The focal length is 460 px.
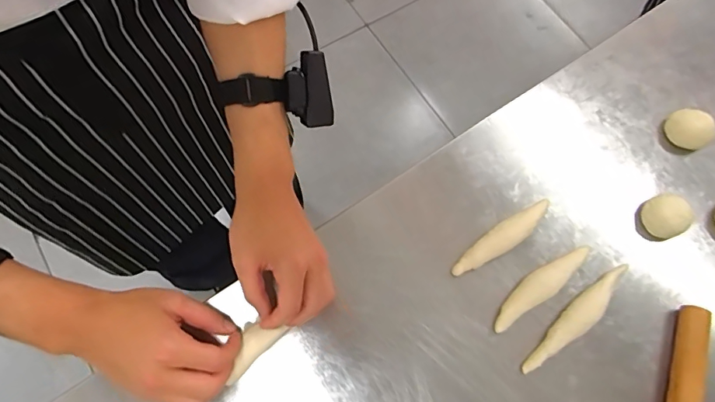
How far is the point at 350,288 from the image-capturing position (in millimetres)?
477

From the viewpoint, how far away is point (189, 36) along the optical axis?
54.7cm

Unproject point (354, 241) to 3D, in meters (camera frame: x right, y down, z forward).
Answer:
(-0.003, 0.043, 0.492)

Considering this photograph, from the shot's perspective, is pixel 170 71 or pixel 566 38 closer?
pixel 170 71

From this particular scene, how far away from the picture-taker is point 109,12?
44.9 cm

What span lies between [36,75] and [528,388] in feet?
1.829

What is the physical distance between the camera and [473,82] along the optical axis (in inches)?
61.95

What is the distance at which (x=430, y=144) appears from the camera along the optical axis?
1421mm

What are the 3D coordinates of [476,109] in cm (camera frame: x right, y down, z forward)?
(38.8, -29.7, 150.1)

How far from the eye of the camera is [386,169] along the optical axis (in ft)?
4.491

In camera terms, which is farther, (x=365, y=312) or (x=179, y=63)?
(x=179, y=63)

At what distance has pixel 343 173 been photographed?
1.395 m

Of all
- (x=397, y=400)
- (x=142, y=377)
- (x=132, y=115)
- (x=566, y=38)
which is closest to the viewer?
(x=142, y=377)

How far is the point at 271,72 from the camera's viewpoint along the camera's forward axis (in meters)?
0.407

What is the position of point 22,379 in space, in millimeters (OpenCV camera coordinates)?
(-825, 440, 1138)

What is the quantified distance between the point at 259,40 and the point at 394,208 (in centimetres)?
22.3

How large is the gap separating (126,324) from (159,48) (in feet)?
1.032

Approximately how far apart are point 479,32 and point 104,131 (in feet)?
4.894

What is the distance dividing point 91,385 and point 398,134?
3.671ft

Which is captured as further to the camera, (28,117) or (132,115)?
(132,115)

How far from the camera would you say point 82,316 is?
0.380m

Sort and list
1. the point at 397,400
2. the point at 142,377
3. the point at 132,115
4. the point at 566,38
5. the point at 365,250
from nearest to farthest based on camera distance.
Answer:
the point at 142,377 → the point at 397,400 → the point at 365,250 → the point at 132,115 → the point at 566,38

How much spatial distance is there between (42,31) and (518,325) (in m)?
0.529
